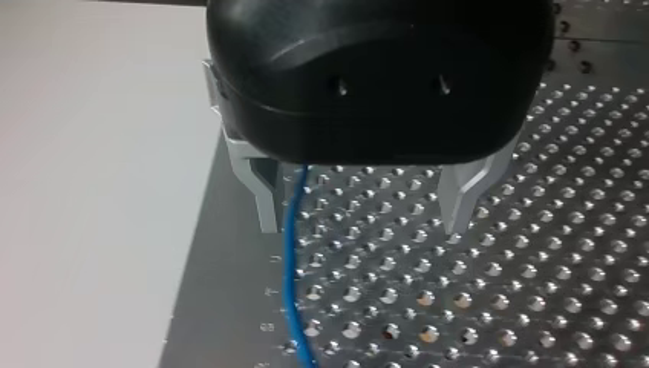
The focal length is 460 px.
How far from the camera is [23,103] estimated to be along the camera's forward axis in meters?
0.347

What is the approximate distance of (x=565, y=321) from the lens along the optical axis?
0.816 ft

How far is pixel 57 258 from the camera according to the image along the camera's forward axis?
26.3 cm

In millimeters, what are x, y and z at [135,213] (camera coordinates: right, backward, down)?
(-118, -284, 9)

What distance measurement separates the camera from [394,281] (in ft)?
0.845

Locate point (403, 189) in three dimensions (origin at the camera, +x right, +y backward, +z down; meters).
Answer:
(0.047, -0.299, -0.006)

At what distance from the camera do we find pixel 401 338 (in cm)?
23.8

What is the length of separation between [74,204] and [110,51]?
173mm

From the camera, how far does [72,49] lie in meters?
0.398

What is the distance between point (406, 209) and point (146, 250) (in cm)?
15.6

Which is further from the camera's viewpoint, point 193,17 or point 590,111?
point 193,17

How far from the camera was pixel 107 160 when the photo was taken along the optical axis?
1.028 ft

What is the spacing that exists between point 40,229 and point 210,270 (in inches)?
4.27

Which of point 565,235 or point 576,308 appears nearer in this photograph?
point 576,308

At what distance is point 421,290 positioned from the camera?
0.255 m

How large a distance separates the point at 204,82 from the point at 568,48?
313mm

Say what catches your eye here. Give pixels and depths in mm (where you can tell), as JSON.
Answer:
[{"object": "plate", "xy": [536, 269], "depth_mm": 267}, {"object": "cable", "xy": [293, 253]}]

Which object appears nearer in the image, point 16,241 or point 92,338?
point 92,338
